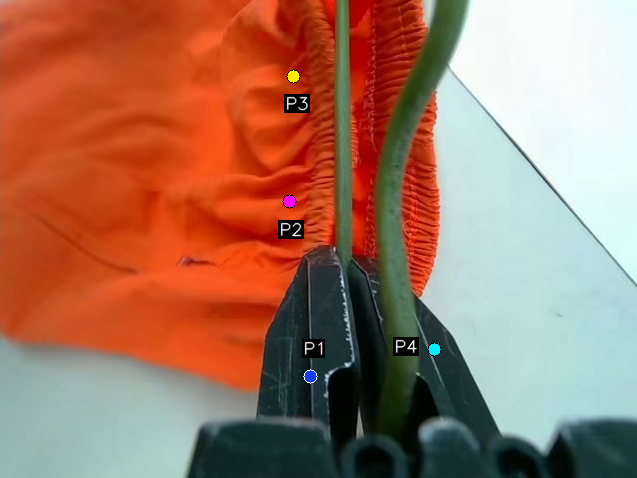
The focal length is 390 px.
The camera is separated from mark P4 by 0.062 m.
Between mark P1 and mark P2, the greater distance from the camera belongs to mark P2.
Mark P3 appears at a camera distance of 0.125 m.
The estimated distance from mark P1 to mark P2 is 0.073 m.
